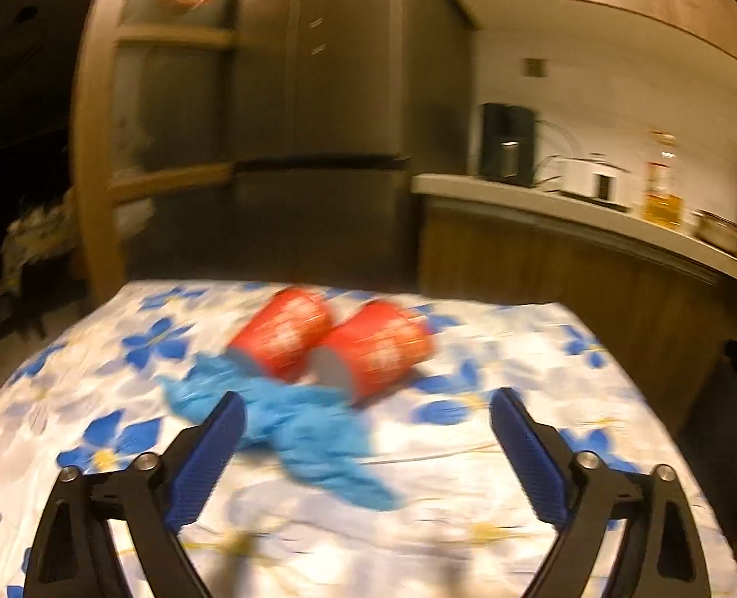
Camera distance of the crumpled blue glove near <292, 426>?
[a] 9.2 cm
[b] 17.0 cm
b
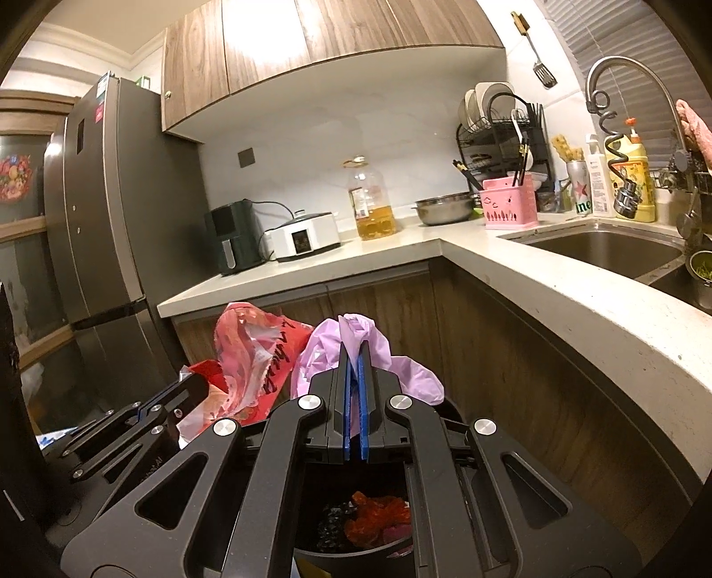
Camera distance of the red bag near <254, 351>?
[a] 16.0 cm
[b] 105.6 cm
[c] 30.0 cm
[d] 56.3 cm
a
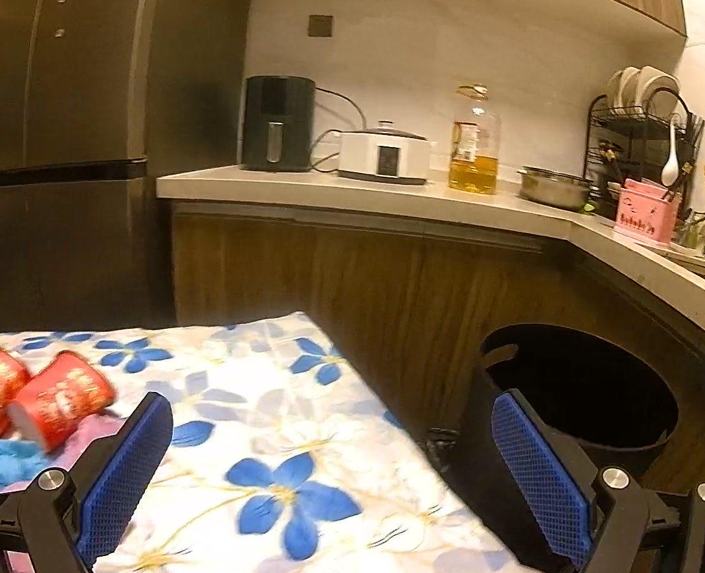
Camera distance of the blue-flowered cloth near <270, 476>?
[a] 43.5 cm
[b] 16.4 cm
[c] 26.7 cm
c
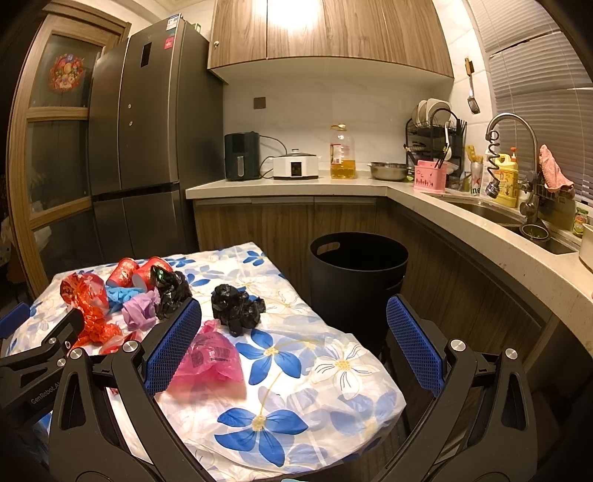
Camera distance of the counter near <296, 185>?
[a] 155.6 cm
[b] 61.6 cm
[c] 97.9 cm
c
